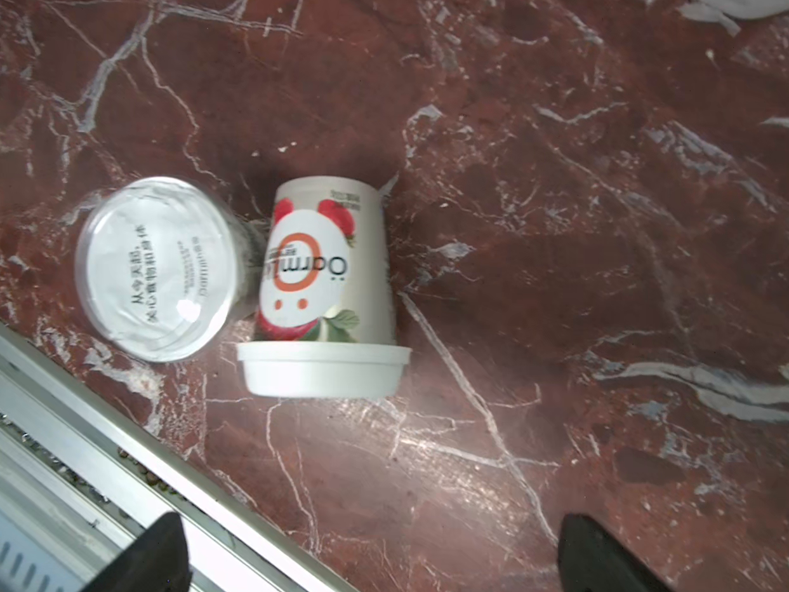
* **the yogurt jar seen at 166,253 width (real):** 3 inches.
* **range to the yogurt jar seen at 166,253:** 7 inches.
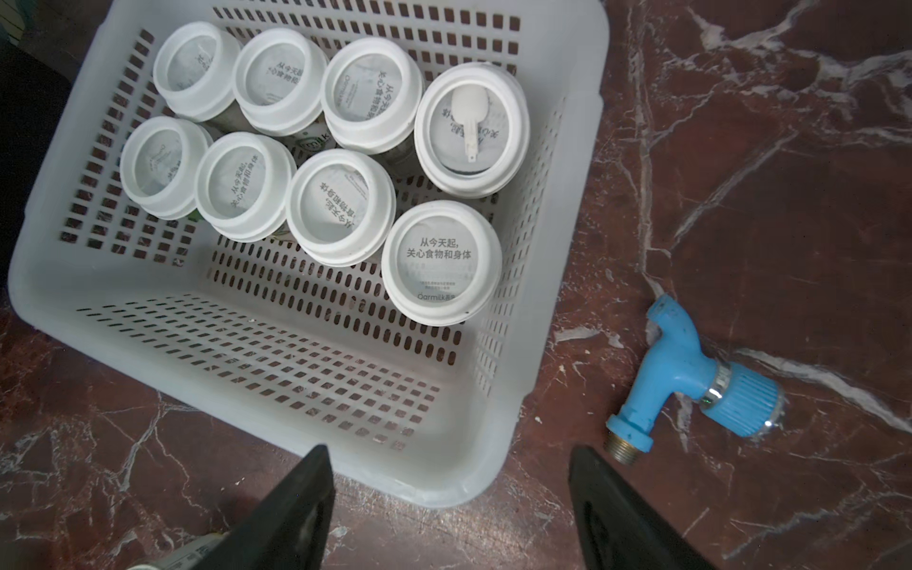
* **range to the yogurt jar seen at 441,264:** 8 inches.
